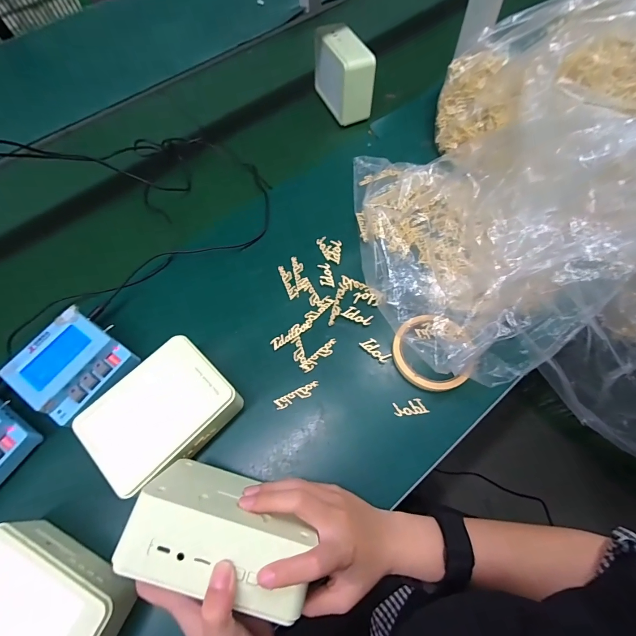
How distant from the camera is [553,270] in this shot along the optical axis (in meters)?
0.310

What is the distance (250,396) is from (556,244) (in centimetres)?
35.2

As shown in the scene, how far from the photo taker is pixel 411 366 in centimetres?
40.8

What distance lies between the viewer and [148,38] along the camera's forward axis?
0.823m

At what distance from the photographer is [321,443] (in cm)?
38.0

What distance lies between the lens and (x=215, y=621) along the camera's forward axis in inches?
8.59

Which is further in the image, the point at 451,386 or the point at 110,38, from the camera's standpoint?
the point at 110,38

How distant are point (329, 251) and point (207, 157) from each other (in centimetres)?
29.4

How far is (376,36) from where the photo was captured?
82.4cm

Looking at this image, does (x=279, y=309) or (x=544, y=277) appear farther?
(x=279, y=309)

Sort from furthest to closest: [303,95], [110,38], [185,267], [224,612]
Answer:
[110,38] > [303,95] > [185,267] > [224,612]

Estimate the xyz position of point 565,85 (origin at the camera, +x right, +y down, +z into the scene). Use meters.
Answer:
(0.306, -0.288, 0.421)

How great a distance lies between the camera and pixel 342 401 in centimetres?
39.7

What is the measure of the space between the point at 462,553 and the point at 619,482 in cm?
119.5

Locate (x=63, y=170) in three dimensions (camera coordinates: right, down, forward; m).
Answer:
(-0.525, -0.304, 0.700)

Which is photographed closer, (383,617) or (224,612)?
(224,612)

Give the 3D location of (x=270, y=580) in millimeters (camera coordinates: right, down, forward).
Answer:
(-32, 180, 232)

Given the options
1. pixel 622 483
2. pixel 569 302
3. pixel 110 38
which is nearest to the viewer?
pixel 569 302

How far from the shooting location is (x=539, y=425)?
1.218 metres

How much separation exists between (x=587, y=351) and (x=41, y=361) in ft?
2.052

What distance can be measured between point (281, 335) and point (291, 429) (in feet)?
0.377

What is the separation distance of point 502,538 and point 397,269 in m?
0.294

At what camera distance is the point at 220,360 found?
421 mm
